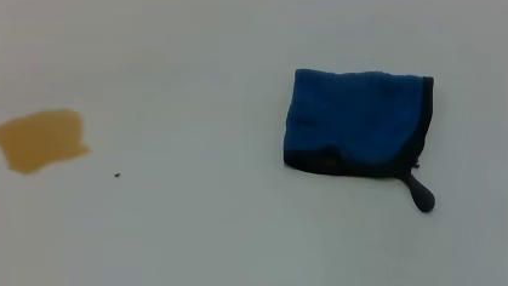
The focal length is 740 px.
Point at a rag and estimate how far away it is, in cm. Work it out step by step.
Pixel: (358, 120)
Endpoints: (284, 138), (423, 143)
Apparent size = √((423 - 284)² + (143 - 138)²) = 139 px
Physical size ≈ 11.3 cm
Depth = focal length × physical size / apparent size = 740 × 11.3 / 139 = 60.2 cm
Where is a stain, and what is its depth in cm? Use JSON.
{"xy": [39, 139], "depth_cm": 61.5}
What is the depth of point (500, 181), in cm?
58.9
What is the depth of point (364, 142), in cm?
59.7
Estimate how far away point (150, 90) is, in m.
0.644
